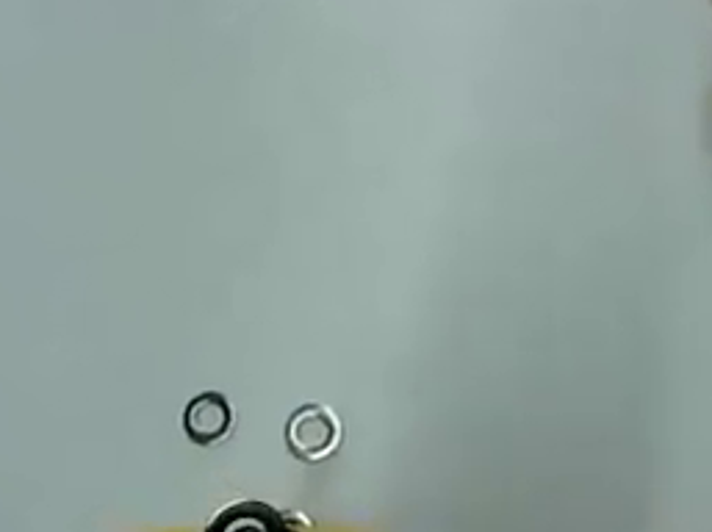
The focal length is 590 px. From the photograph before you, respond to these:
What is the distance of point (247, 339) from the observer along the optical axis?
0.687 ft

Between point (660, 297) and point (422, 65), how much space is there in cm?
14.5

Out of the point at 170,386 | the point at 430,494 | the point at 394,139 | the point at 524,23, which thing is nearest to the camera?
the point at 430,494

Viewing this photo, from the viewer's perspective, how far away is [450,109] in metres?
0.246

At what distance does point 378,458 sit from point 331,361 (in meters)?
0.038

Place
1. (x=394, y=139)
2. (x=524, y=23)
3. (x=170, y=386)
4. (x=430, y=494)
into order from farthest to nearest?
(x=524, y=23) > (x=394, y=139) > (x=170, y=386) > (x=430, y=494)

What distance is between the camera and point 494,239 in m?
0.218

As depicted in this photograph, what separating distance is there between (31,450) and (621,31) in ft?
1.088

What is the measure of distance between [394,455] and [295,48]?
19.2 centimetres

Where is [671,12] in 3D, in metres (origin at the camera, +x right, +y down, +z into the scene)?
(0.179, -0.134, 0.264)

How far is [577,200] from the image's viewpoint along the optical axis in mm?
222

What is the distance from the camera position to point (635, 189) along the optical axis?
222 millimetres

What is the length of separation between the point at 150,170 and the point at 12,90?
127 millimetres

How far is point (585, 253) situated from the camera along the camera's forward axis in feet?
0.697

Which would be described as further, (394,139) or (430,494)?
(394,139)

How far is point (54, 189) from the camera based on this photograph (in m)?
0.249

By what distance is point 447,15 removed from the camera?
0.891 feet

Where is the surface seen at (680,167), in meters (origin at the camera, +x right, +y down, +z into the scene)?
(0.143, -0.042, 0.225)

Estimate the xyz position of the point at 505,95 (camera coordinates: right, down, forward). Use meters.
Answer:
(0.068, -0.074, 0.247)

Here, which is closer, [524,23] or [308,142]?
[308,142]

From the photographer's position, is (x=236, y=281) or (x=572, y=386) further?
(x=236, y=281)

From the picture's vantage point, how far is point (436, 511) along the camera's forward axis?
0.179m

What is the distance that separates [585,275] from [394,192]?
81mm
